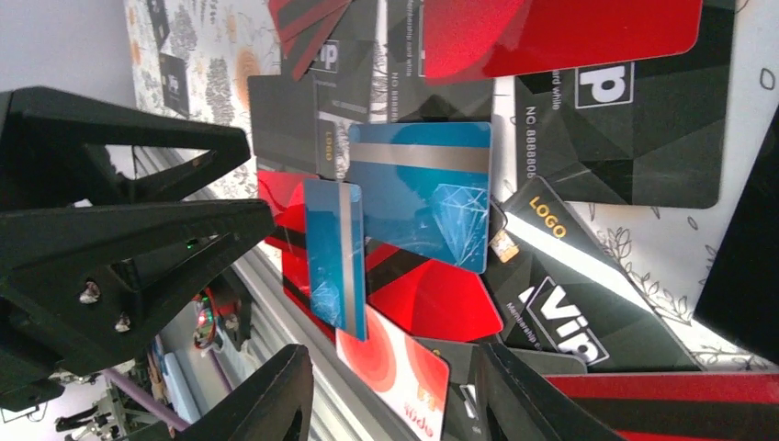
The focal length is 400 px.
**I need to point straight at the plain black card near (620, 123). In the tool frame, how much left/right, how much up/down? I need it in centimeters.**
right: 5.9 cm, then up: 5.1 cm

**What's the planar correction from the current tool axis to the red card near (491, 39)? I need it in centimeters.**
right: 2.9 cm, then up: 7.1 cm

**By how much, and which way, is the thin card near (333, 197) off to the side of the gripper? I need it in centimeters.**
left: 3.6 cm

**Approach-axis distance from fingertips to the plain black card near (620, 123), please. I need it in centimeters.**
about 3.7 cm

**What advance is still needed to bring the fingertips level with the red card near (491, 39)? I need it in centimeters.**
about 7.2 cm

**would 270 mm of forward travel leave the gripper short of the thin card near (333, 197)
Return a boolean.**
false

